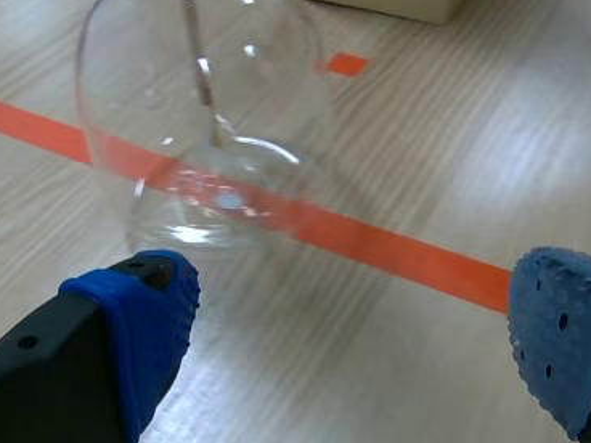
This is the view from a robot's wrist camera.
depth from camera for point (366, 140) 29.7 centimeters
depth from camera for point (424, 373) 20.5 centimeters
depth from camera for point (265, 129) 22.4 centimeters
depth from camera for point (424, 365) 20.7 centimeters
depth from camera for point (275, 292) 23.6 centimeters
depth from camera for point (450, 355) 20.9 centimeters
